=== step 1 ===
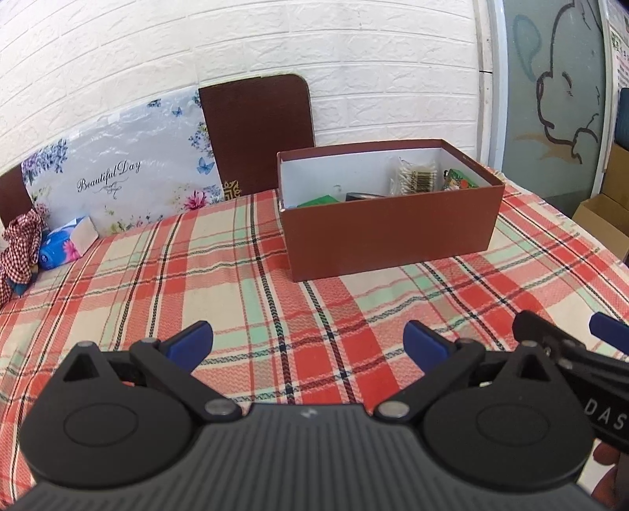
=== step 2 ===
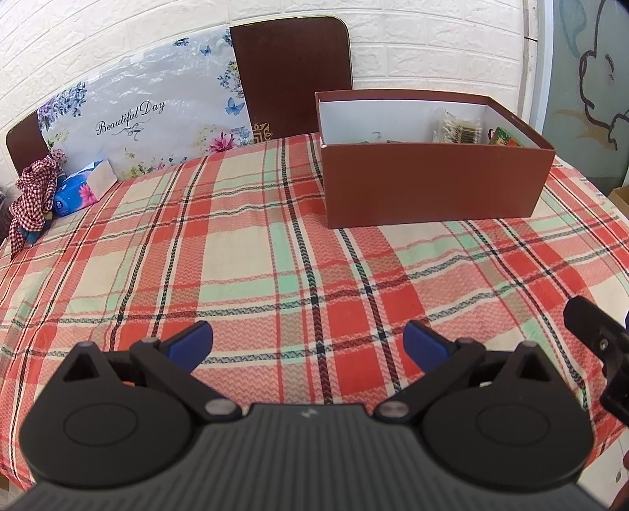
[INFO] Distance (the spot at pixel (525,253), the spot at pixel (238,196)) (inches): 14.8
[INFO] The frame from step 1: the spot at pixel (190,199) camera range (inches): 22.6
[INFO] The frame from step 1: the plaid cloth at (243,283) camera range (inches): 14.5
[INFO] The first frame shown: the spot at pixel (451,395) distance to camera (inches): 2.4
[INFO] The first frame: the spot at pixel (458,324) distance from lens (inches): 10.3
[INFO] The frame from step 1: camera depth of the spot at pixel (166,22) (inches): 15.1
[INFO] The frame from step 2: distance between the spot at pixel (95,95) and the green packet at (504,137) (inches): 28.1
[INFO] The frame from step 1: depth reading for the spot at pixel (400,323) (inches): 11.1
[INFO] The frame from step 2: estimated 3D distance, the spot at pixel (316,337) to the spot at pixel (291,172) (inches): 10.9
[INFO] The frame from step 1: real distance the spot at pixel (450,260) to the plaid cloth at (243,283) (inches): 10.7
